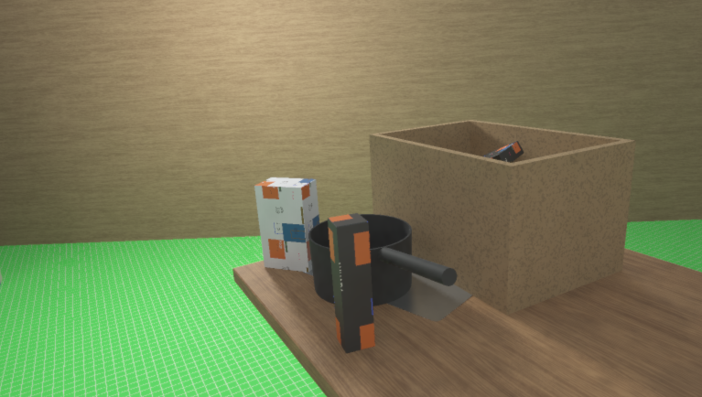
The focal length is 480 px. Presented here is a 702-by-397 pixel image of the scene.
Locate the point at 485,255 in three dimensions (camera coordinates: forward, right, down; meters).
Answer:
(0.705, 0.199, 0.084)

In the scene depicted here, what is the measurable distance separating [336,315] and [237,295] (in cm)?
231.2

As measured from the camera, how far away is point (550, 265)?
709 millimetres

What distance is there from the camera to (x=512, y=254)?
2.182 ft

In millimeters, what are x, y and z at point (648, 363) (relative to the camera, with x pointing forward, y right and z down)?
(567, 354, 197)

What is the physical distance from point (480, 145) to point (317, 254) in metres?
0.480

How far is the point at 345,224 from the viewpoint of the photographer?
58.0 cm

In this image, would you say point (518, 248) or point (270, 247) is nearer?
point (518, 248)

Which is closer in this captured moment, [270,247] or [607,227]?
[607,227]

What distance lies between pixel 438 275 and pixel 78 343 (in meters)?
2.462

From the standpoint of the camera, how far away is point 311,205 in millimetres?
864

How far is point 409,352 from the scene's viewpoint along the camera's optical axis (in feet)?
2.030

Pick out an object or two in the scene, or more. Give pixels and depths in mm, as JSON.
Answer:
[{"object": "box", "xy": [351, 281], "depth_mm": 600}]

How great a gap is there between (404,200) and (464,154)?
7.59 inches

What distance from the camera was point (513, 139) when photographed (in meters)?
0.944

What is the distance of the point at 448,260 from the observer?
0.790m

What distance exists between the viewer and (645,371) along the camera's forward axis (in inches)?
21.80

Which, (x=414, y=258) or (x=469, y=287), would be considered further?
(x=469, y=287)
